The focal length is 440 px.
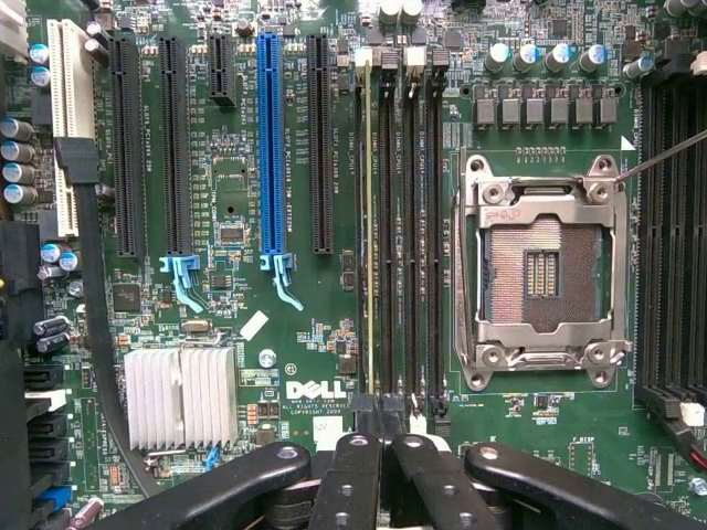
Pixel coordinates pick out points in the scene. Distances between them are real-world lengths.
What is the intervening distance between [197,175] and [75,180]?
0.150 feet

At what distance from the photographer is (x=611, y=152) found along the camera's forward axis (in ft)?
0.621

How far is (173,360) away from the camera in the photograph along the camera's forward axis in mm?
185

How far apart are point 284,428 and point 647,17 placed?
0.241 meters

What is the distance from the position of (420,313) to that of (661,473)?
0.447 feet

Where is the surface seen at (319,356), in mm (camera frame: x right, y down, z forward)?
(-14, 38, 193)

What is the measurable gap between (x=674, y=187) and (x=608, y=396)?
97mm

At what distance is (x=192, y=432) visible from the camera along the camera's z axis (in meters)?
0.186

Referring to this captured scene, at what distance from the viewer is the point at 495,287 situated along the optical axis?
189 mm

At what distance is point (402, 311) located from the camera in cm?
19.0

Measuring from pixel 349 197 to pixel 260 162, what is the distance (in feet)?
0.135

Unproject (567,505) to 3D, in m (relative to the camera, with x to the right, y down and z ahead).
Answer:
(0.043, 0.047, 0.085)

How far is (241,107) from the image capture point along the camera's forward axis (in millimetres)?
187

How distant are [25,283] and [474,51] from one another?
213mm

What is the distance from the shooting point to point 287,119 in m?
0.188

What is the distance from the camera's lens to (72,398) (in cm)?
19.4

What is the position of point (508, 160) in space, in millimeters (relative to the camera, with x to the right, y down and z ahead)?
(68, -48, 189)

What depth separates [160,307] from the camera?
19.2 centimetres
